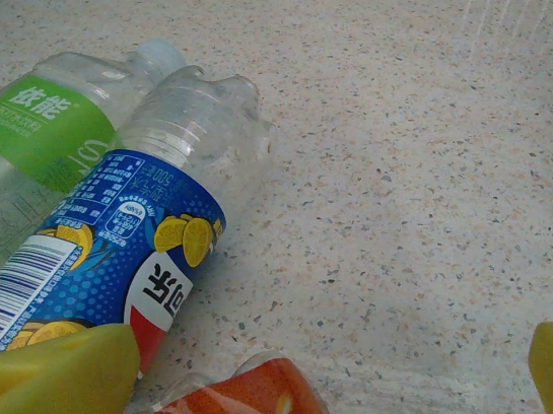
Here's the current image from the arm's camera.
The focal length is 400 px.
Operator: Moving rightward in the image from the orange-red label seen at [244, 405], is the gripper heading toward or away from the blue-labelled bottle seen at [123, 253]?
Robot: Away from
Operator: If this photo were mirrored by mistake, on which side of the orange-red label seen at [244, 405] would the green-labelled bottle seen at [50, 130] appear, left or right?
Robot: Right
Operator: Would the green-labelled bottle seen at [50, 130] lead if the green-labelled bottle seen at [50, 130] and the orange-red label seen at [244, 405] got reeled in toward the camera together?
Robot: No
